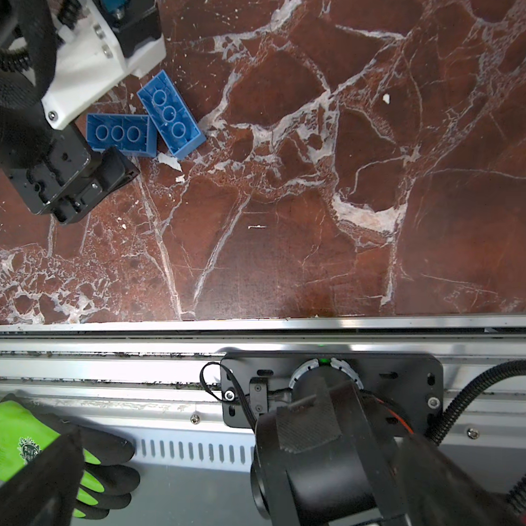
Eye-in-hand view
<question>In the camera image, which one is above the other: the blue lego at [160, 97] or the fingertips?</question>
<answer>the blue lego at [160, 97]</answer>
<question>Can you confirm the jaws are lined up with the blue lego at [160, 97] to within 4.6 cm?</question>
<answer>nope</answer>
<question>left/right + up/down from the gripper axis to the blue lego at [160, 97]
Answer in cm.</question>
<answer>6.5 left, then 8.3 up</answer>
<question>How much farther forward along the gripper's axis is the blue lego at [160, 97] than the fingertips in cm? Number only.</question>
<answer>26.6</answer>
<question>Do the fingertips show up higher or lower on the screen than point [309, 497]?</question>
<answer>higher</answer>
